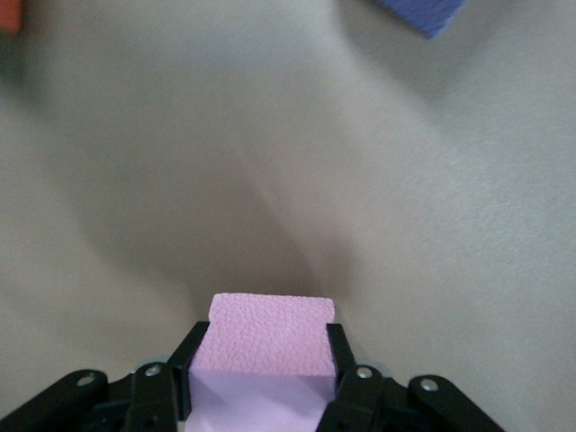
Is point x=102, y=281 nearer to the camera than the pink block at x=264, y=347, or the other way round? the pink block at x=264, y=347
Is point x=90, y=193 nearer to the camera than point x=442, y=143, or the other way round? point x=442, y=143
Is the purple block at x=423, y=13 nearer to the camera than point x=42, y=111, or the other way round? the purple block at x=423, y=13
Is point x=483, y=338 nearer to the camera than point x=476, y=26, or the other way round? point x=476, y=26
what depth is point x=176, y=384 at 12.0 centimeters
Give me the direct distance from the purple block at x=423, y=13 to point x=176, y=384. 17.6 centimeters
